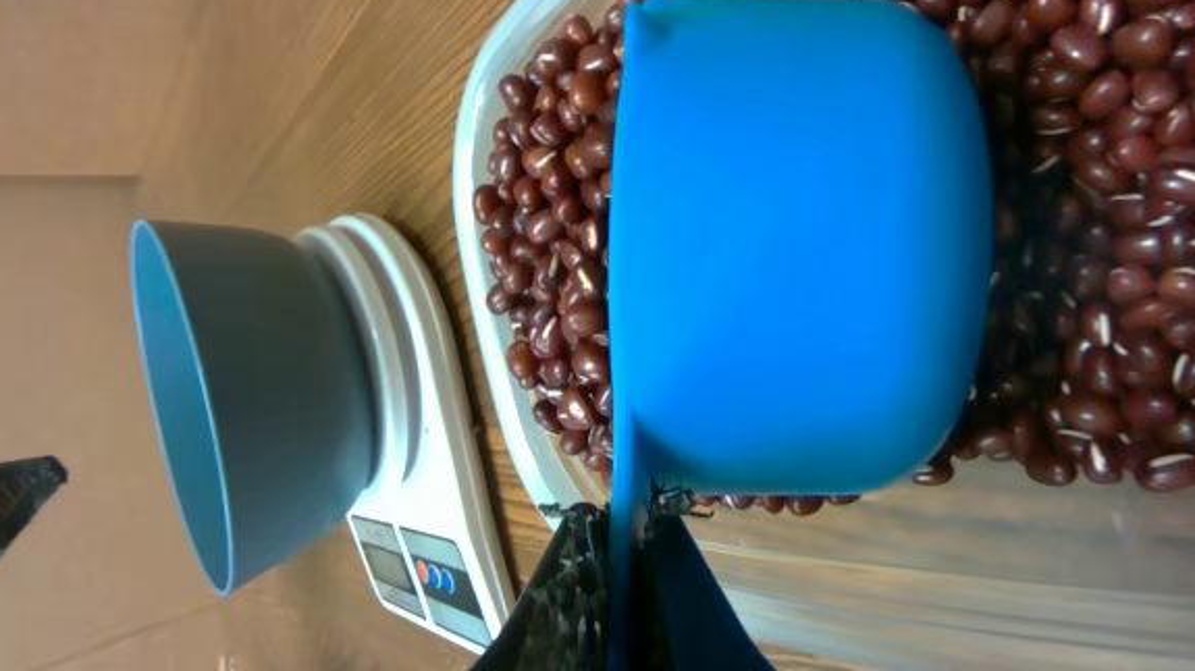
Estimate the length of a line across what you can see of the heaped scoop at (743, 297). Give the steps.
True size: about 4.8 cm
Opposite edges: (609, 297), (986, 297)
Apparent size = 986 - 609 = 377 px
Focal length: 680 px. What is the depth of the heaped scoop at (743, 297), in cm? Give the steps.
Distance = focal length * true size / apparent size = 680 * 4.8 / 377 = 8.7 cm
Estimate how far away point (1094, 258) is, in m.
0.103
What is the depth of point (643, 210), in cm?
8.1
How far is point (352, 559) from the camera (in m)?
0.471
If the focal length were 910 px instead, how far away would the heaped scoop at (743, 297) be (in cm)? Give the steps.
Distance = focal length * true size / apparent size = 910 * 4.8 / 377 = 11.6 cm
